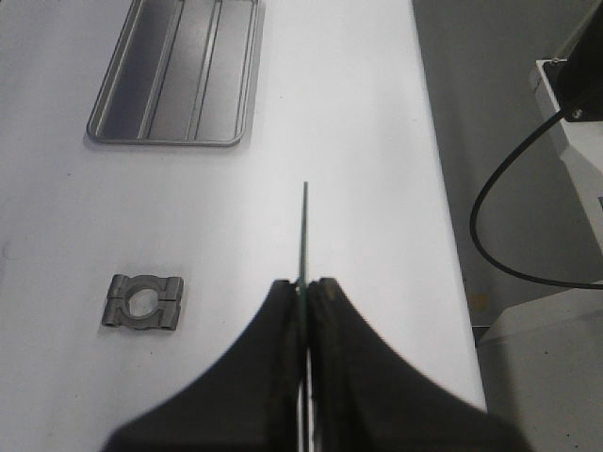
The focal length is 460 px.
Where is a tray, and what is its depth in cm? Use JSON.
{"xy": [174, 88], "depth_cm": 47.0}
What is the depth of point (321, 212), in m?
0.396
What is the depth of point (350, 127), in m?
0.447
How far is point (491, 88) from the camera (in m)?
1.420
